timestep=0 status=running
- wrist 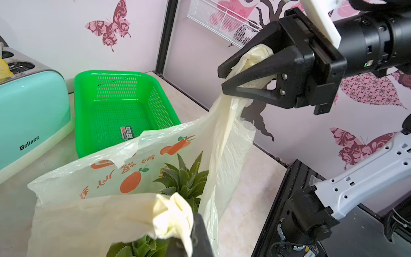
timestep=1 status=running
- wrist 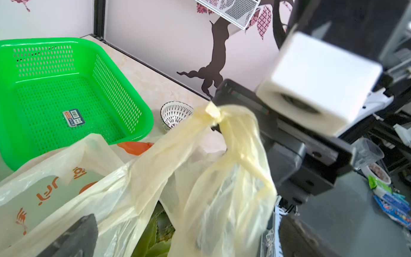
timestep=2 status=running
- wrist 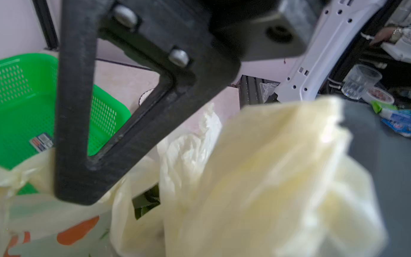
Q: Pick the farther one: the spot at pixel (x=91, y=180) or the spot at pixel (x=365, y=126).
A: the spot at pixel (x=365, y=126)
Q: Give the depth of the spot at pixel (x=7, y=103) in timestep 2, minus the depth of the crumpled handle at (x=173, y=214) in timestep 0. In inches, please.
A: 14.1 in
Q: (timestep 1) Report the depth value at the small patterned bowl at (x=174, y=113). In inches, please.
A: about 23.0 in
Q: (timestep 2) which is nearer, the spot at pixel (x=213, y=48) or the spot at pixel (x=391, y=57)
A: the spot at pixel (x=213, y=48)
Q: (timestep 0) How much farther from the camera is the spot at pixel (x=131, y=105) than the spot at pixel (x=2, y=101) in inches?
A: about 15.0 in
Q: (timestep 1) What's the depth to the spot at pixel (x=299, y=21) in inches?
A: about 3.1 in
